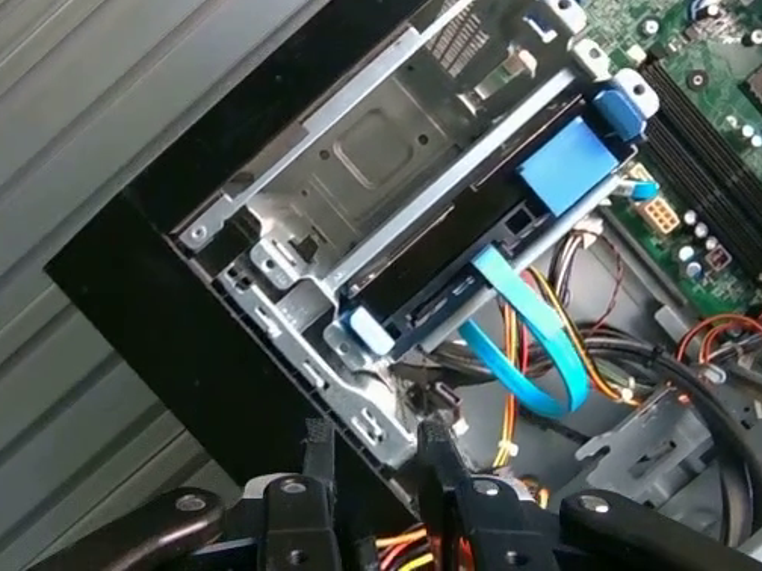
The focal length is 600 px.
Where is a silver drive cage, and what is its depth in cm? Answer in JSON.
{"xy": [387, 148], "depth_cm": 34.5}
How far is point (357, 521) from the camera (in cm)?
17.9
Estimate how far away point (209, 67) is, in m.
0.352
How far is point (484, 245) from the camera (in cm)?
19.5
